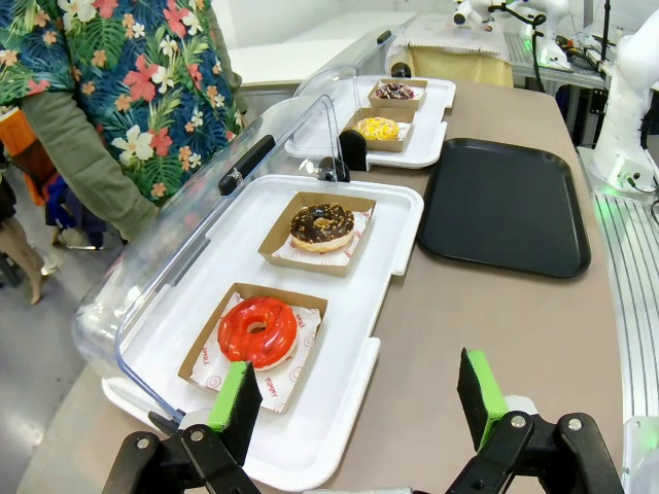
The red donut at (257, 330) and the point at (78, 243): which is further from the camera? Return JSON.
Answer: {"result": "point at (78, 243)"}
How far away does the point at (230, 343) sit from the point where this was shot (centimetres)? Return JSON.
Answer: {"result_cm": 39.4}
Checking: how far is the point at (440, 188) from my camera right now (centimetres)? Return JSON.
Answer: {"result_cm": 60.3}
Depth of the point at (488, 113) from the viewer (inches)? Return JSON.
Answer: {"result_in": 31.6}
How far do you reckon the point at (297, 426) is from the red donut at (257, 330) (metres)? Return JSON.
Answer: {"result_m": 0.120}
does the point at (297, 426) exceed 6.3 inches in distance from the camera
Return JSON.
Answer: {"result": true}
